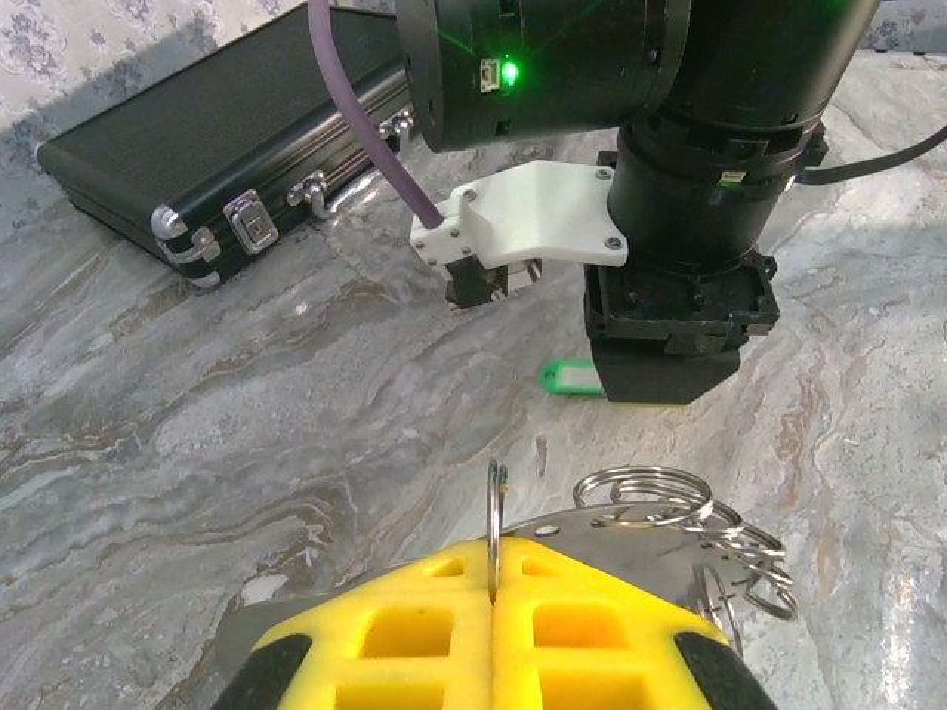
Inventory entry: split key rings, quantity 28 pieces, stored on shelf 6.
L/R offset to the green key near (568, 379) from the tips? Measure in centimetres. Roughly is fine. Format: JSON Positive means right.

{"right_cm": 4}

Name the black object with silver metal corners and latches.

a hard carrying case

Along the tool's pointing axis, how far past the tip is the green key near (568, 379)? Measure in centimetres. Roughly is fine. Format: JSON

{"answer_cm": 21}

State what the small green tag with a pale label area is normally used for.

labelling keys

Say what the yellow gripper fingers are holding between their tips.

A metal ring is held between the yellow gripper fingers.

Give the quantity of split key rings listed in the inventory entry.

The entry lists 28 pieces of split key rings.

